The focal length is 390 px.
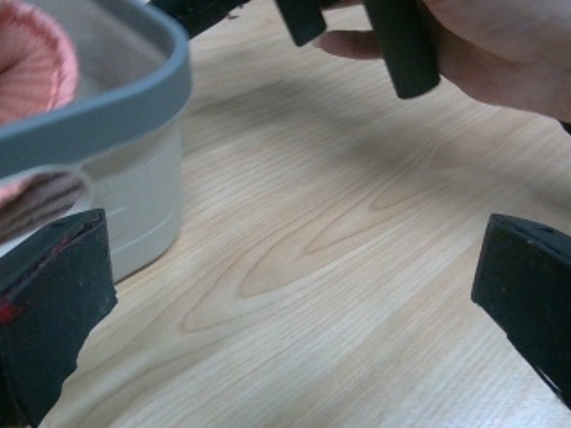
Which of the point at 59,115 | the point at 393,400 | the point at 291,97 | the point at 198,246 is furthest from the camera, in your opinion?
the point at 291,97

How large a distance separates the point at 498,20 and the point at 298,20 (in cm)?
9.0

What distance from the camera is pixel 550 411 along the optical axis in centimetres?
14.9

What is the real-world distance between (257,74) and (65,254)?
25.3cm

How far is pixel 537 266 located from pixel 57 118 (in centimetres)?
11.1

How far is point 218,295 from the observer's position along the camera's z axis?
164mm

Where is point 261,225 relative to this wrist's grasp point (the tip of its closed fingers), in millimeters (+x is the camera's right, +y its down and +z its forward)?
(-13, -2, 79)

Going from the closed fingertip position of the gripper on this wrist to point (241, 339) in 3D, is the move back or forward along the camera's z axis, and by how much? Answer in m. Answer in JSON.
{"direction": "forward", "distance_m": 0.038}

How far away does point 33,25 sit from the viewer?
161 millimetres

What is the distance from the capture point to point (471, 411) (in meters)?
0.146

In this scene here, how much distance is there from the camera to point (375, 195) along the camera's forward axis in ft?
0.714

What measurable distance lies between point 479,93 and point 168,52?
0.495 feet

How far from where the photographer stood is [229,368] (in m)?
0.144

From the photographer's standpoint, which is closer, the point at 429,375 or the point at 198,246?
the point at 429,375

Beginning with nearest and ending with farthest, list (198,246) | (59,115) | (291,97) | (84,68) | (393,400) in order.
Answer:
(59,115) → (393,400) → (198,246) → (84,68) → (291,97)

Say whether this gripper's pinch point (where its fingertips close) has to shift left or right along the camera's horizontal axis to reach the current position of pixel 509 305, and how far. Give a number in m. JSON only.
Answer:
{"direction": "right", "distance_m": 0.045}

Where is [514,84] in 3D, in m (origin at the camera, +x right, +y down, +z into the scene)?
(0.104, -0.059, 0.184)

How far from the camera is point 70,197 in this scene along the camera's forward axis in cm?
11.6

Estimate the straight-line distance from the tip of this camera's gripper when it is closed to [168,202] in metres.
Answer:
0.061

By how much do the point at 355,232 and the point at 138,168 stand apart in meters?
0.113

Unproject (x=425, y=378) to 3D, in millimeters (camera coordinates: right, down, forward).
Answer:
(53, 63, 151)

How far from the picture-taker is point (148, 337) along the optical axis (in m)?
0.147

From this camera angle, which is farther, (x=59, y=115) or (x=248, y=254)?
(x=248, y=254)

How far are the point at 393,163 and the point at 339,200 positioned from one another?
1.98 inches

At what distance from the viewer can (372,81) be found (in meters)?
0.305

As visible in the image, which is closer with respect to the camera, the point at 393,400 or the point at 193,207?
the point at 393,400

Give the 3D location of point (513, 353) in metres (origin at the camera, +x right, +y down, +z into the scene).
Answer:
(0.092, 0.057, 0.164)
